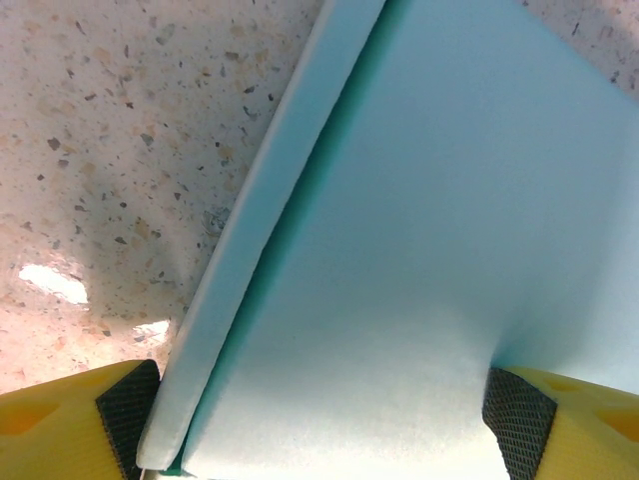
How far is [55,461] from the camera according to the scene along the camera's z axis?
6.0 cm

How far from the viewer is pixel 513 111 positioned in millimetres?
76

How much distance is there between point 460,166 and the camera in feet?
0.252

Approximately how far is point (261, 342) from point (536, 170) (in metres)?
0.066

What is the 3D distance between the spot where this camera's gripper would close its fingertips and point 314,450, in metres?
0.015

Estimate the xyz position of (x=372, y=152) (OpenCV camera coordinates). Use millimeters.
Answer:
(10, -16, 71)

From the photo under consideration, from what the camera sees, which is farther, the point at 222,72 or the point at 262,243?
the point at 222,72

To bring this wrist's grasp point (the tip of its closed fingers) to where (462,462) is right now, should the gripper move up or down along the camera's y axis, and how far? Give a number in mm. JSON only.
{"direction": "down", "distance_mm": 24}

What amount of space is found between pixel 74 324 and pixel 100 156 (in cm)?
4.6

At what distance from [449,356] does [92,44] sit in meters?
0.104

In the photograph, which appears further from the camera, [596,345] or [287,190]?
[596,345]

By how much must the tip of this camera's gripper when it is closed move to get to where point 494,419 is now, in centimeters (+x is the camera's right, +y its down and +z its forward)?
(4.1, 0.9, 0.0)

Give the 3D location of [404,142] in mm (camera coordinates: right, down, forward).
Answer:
(16, -18, 73)

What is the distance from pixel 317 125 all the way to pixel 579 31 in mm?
93

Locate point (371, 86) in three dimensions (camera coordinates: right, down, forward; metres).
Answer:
(0.009, -0.027, 0.068)

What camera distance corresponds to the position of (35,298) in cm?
9.8

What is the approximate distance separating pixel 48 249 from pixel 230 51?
6.5 centimetres

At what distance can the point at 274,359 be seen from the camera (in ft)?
0.252

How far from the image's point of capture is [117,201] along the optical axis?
0.095 meters

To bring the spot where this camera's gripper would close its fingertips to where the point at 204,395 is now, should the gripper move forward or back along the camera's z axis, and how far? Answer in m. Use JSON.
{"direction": "back", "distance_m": 0.018}

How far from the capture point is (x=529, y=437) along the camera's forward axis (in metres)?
0.078

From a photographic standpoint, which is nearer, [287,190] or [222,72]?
[287,190]

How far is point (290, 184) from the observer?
67mm

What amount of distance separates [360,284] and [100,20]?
7.8 centimetres

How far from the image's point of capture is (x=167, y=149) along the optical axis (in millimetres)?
93
